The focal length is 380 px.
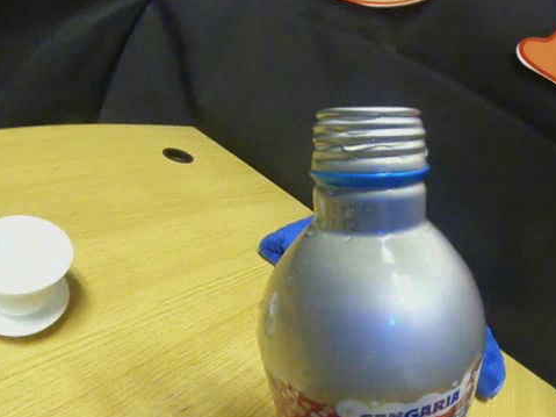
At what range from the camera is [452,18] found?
397mm

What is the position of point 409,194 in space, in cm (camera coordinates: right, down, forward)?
(2.8, -0.4, 7.7)

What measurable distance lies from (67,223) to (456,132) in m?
0.47

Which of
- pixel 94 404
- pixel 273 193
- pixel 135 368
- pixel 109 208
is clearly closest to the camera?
pixel 94 404

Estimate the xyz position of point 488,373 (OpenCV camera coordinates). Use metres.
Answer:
(0.234, 0.210, 0.334)

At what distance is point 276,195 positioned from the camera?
61.6cm

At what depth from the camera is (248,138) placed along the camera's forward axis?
0.66 metres

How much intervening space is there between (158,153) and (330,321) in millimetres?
599

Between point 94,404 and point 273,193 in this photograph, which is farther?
point 273,193

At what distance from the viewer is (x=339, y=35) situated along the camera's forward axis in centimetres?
51.1

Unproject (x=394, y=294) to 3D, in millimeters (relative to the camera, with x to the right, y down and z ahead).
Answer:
(23, 19, 70)

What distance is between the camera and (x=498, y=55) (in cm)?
36.8

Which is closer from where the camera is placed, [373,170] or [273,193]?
[373,170]

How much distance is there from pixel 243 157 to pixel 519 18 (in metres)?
0.52

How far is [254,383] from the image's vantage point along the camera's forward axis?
0.26 meters

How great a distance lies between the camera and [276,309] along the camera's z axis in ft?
0.27

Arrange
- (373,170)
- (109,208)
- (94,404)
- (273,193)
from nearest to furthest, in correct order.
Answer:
(373,170), (94,404), (109,208), (273,193)

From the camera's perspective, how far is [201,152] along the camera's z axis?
0.68m

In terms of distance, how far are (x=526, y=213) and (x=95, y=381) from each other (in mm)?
485

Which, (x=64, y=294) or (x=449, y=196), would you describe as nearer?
(x=64, y=294)

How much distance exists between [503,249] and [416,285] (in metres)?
0.43

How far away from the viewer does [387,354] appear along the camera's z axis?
0.217 feet
